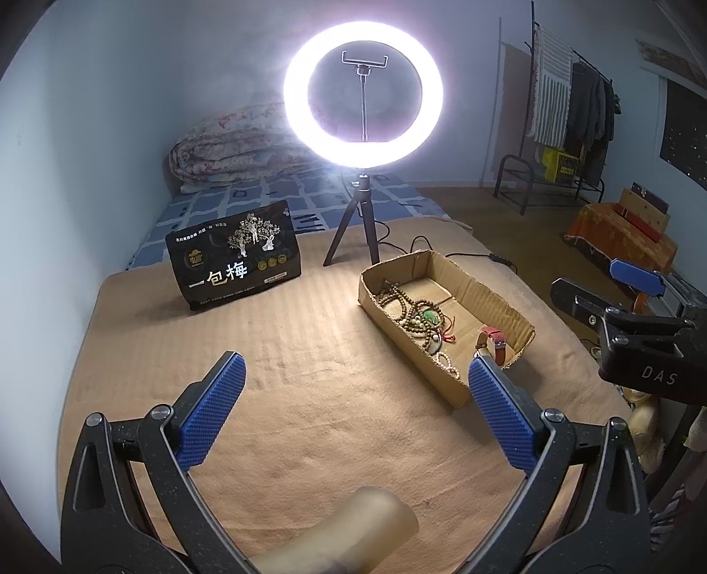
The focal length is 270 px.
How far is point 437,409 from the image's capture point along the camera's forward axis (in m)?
0.317

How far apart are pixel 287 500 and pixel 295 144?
1194mm

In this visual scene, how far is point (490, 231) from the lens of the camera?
1.456 metres

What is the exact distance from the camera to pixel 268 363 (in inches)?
14.68

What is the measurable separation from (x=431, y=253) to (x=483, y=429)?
1.079 feet

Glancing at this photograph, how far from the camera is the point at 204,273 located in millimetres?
424

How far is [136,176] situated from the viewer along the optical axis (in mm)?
657

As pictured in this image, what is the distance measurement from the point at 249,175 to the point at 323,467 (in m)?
1.126

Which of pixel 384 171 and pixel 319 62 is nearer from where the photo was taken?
pixel 319 62

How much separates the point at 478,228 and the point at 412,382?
4.549ft

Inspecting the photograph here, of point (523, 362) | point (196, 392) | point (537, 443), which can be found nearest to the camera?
point (537, 443)

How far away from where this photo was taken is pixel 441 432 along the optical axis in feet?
0.951

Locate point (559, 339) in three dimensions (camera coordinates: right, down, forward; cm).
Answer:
(38.8, 11.5, 39.9)

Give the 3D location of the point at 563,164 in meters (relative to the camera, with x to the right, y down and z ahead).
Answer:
(1.700, -0.928, 1.585)

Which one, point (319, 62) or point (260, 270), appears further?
point (260, 270)

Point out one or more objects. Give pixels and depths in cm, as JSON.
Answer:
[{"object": "cardboard box", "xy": [411, 340], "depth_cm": 33.6}]

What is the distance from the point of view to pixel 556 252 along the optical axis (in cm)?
130.1

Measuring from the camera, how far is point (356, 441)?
0.938ft
